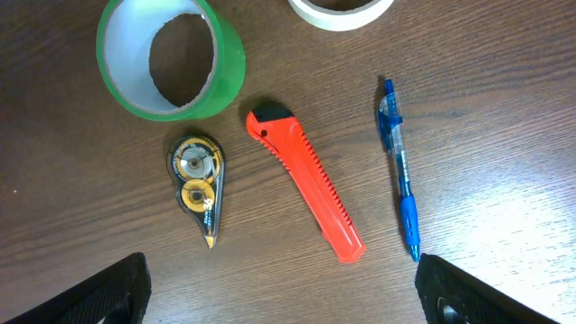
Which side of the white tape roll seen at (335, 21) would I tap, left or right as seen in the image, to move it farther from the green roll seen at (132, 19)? Left
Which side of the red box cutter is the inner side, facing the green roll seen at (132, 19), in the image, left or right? Left
